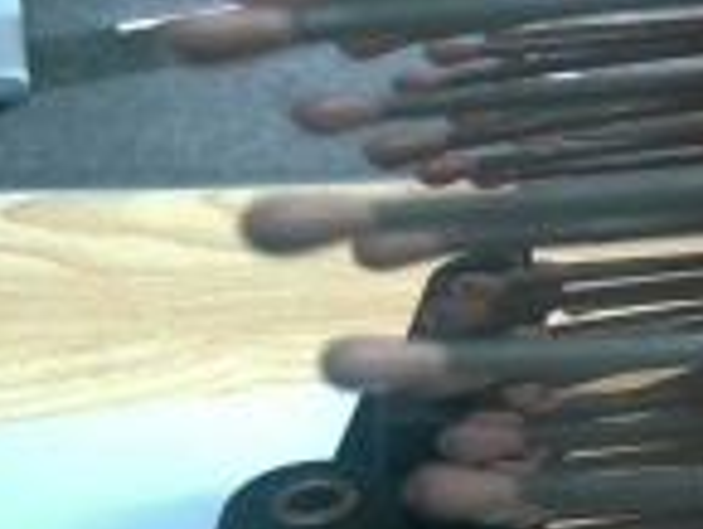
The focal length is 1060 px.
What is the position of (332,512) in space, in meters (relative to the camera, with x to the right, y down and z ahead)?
(-0.001, 0.018, 0.077)

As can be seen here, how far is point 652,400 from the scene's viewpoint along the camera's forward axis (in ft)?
0.216

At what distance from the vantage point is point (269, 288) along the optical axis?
318mm

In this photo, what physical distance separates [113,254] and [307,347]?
62 mm

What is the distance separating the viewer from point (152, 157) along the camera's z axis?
50.68 inches

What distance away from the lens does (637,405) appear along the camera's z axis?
0.066 m

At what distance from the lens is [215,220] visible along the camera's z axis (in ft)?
1.108

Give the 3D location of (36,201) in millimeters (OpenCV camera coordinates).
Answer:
(-88, -18, 331)

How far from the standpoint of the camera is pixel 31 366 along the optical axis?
0.286m

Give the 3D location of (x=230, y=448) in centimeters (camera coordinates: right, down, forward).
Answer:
(-2.6, 4.3, 25.3)

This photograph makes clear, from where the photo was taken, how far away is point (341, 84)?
1.416 m

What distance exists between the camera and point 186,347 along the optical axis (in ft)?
0.972

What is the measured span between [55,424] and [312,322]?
81 mm

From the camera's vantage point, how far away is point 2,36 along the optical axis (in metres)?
1.329
